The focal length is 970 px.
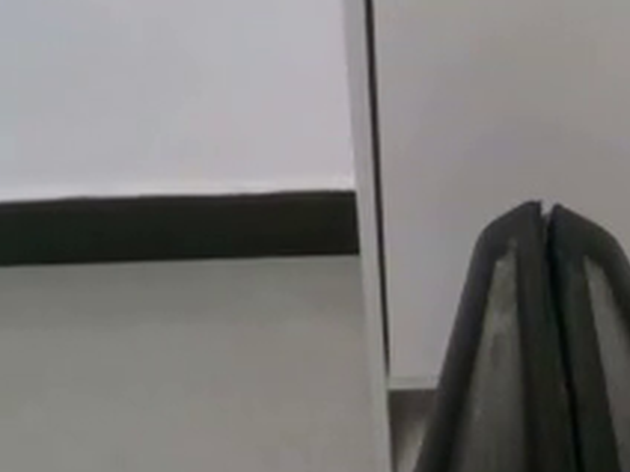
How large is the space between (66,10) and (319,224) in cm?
21.8

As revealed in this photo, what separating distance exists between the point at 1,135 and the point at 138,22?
0.133 metres

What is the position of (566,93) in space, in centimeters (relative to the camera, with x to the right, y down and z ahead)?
(10.2, -5.8, 38.2)

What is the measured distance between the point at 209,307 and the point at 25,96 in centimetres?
18.6

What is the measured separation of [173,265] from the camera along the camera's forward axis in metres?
0.734

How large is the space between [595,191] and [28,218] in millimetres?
439

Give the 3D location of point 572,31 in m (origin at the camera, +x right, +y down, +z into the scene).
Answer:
(0.099, -0.079, 0.361)

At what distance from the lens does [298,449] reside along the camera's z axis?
2.065 feet

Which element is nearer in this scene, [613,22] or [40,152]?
[613,22]

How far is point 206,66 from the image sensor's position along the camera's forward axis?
25.20 inches

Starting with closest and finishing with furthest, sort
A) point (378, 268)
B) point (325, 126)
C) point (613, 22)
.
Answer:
point (613, 22) < point (378, 268) < point (325, 126)

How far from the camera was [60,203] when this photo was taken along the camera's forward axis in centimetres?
70.7

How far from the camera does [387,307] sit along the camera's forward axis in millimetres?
471

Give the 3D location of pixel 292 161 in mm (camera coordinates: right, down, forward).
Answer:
(-13, -52, 685)

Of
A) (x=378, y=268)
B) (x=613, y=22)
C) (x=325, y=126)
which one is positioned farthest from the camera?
(x=325, y=126)

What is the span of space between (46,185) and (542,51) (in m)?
0.435

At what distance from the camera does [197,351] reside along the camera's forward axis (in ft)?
2.254

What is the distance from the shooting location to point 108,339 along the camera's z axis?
0.702 metres

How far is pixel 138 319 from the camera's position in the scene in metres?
0.711

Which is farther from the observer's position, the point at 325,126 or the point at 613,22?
the point at 325,126

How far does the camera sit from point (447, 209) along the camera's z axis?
424 millimetres

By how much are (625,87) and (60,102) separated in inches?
15.98
